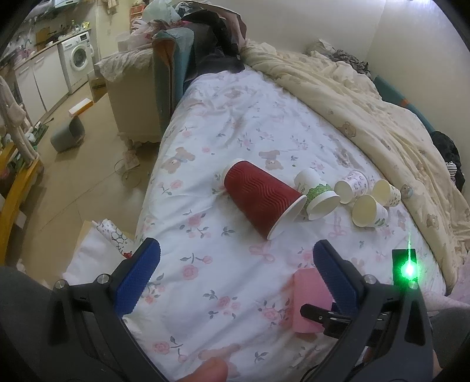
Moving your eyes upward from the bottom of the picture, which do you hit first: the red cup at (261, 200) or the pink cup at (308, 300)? The pink cup.
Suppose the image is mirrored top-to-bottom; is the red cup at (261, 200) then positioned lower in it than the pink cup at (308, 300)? Yes.
